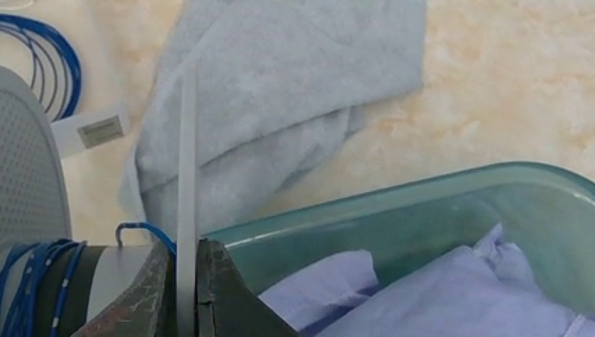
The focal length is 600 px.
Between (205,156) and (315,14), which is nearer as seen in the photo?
(205,156)

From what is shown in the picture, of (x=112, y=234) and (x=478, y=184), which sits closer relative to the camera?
(x=478, y=184)

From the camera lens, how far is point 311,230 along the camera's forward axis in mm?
359

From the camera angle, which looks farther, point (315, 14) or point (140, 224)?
point (315, 14)

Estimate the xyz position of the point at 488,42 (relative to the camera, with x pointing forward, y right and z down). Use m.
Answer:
(0.515, 0.153, -0.102)

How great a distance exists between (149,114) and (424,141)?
209 mm

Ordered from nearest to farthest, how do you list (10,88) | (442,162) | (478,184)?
(10,88) < (478,184) < (442,162)

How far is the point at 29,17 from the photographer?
17.92 inches

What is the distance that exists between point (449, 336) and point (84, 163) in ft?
0.889

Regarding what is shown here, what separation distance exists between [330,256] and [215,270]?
0.891ft

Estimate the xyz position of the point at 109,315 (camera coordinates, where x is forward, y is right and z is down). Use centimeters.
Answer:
(9.1, -2.9, 2.3)

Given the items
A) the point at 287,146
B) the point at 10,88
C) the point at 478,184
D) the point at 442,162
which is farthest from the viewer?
the point at 442,162

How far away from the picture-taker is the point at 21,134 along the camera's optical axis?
0.186 meters

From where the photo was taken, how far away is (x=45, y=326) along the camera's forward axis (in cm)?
16.3

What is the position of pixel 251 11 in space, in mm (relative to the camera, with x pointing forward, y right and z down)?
(446, -35, -116)

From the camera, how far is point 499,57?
512mm

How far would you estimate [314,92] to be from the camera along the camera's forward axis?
42.6 centimetres

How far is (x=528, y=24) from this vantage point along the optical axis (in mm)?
526

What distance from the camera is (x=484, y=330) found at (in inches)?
13.82

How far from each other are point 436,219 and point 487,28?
20.1 centimetres

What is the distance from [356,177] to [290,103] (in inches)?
3.22

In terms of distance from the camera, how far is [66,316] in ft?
0.540

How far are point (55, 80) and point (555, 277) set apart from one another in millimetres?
382
